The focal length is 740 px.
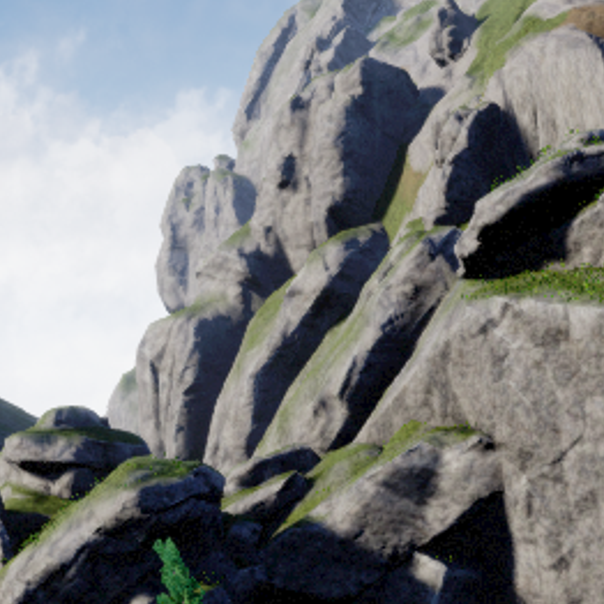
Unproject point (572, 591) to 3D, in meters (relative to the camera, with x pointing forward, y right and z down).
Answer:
(32.84, 10.68, 11.98)

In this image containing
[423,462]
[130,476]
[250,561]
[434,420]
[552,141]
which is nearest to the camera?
[130,476]

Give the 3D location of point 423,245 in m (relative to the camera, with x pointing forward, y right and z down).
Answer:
(52.20, 7.52, -3.66)

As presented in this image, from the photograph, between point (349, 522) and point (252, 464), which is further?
point (252, 464)

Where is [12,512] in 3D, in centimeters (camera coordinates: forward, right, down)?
(3648, -1532, 1122)

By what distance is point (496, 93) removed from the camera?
63.2 meters

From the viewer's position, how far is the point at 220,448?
217 feet

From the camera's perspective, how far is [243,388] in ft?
217

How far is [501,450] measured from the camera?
34920mm

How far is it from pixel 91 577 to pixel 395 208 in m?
53.4

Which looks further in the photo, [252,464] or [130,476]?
[252,464]

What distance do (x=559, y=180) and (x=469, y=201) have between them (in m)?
23.6

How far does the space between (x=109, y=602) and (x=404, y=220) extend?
50528 millimetres

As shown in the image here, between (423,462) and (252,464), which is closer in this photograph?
(423,462)

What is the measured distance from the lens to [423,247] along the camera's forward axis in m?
52.1

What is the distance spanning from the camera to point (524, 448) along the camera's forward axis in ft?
110

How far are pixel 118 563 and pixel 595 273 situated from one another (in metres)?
23.6

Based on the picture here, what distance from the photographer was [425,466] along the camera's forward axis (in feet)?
116

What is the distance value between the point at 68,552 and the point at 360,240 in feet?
157

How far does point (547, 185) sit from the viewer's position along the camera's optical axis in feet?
118

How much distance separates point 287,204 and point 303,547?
167 ft

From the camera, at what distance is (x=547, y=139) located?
60027mm

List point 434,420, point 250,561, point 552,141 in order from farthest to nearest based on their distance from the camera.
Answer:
point 552,141
point 434,420
point 250,561
